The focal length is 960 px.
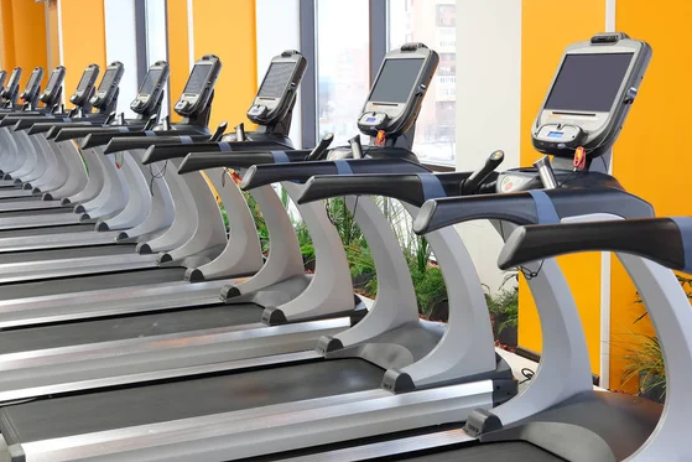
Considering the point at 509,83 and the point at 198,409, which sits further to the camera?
the point at 509,83

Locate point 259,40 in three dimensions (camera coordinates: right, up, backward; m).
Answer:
(-0.71, 1.55, -7.81)

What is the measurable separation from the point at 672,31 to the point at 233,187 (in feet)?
8.05

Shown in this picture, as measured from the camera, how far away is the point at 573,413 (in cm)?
298

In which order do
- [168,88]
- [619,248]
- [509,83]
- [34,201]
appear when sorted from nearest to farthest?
[619,248]
[509,83]
[34,201]
[168,88]

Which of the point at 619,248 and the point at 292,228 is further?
the point at 292,228

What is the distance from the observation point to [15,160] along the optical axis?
34.5ft

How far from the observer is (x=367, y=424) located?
319cm

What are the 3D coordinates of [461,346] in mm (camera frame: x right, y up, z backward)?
(417, -417, -3477)

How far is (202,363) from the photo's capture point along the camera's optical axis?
4.02 m

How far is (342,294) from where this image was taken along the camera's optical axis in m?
4.46

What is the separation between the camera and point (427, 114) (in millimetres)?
6007

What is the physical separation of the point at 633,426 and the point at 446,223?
0.88 meters

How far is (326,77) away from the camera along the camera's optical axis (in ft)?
24.4

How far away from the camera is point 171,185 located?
5.91 metres

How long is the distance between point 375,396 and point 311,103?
179 inches

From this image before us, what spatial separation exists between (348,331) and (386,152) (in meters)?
0.77

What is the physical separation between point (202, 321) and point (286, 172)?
121 centimetres

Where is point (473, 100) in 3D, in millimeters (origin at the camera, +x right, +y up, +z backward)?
(658, 671, -4940)

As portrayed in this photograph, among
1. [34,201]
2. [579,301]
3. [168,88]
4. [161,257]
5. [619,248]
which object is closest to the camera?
[619,248]

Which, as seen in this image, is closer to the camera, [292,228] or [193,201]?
[292,228]

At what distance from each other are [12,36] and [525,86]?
13.7 meters

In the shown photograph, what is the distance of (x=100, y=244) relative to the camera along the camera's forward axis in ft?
21.3
